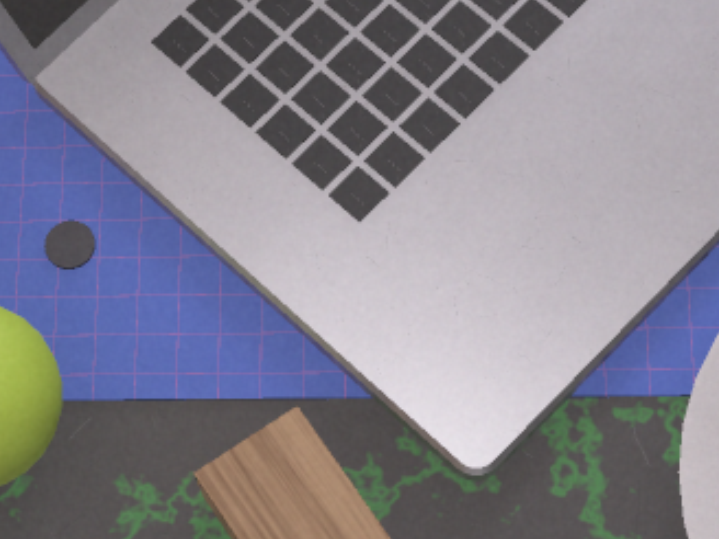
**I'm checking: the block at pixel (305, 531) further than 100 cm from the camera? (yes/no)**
no

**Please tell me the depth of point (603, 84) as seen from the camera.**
roughly 74.4 cm

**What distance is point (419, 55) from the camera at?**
roughly 74.9 cm

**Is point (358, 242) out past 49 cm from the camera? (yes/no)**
yes

